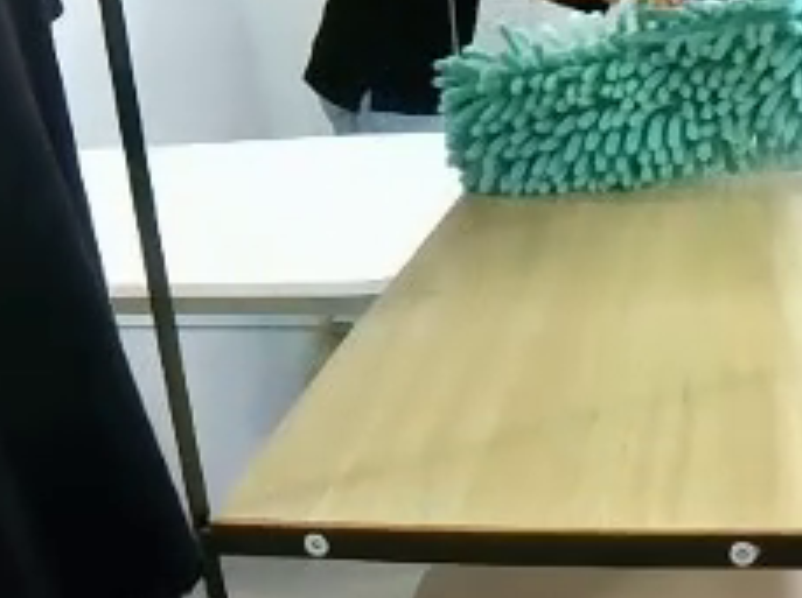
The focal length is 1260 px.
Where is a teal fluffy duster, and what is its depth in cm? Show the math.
Position in the image: (642, 96)
Endpoints: (676, 11), (715, 174)
Size in pixels = sqrt((715 - 676)^2 + (174 - 11)^2) = 168 px
True size ≈ 9.1 cm
Depth = focal length * true size / size in pixels = 1260 * 9.1 / 168 = 68.2 cm
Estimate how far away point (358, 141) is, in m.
1.679
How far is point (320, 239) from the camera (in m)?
1.274
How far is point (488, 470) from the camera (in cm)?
39.8
